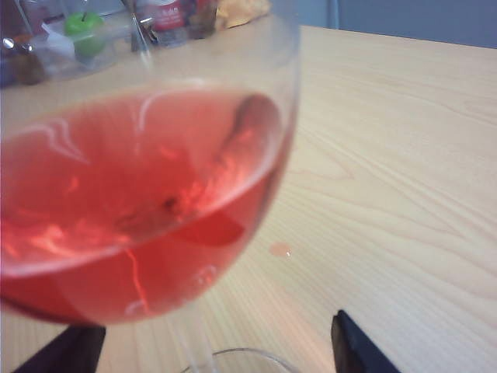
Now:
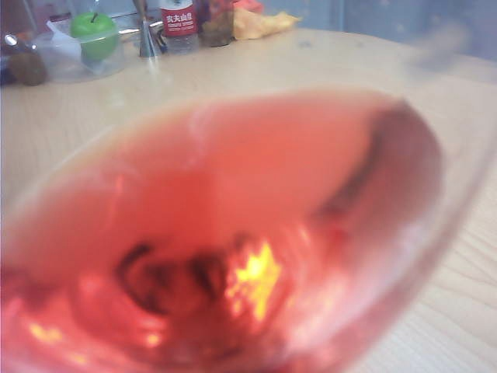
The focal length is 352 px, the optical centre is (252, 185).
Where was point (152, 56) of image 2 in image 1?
[144, 50]
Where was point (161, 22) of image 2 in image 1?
[151, 18]
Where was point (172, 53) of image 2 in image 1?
[162, 46]
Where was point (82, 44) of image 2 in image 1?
[75, 42]
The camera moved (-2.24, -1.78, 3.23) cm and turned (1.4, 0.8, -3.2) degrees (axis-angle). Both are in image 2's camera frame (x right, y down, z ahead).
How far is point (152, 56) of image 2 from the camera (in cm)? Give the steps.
In image 1: (144, 50)
Lens distortion: small
Corrected for the turn = (144, 50) rotated by (-1.4, -0.8, 3.2) degrees = (147, 53)
Disparity in x = 147 - 152 = -5 px, too small to triangulate
Depth: about 73.3 cm
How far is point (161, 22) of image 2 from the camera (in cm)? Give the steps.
In image 1: (151, 18)
Lens distortion: small
Corrected for the turn = (151, 18) rotated by (-1.4, -0.8, 3.2) degrees = (156, 22)
Disparity in x = 156 - 161 = -5 px, too small to triangulate
Depth: about 71.1 cm
